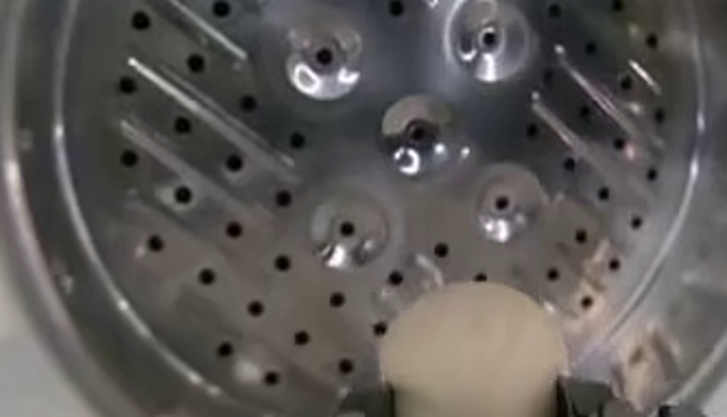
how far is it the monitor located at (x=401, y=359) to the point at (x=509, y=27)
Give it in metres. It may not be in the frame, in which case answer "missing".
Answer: missing
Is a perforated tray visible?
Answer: yes
